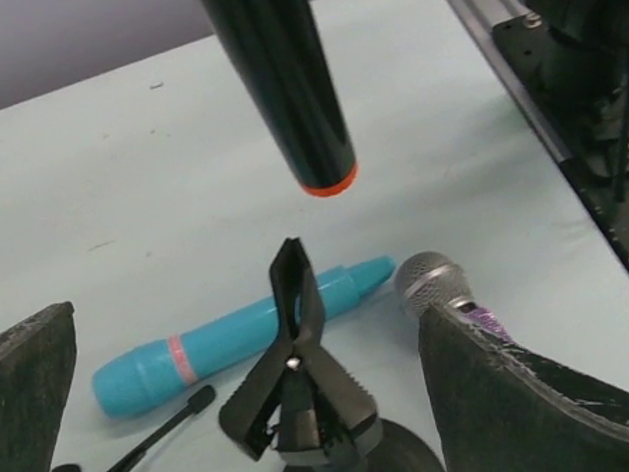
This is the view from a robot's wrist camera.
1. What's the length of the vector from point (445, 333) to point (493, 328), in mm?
About 286 millimeters apart.
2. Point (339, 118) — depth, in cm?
Close to 26.6 centimeters.
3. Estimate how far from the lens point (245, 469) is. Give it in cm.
The camera is 40.6 centimeters from point (245, 469).
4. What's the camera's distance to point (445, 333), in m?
I'd estimate 0.131 meters.
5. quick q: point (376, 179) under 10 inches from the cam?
No.
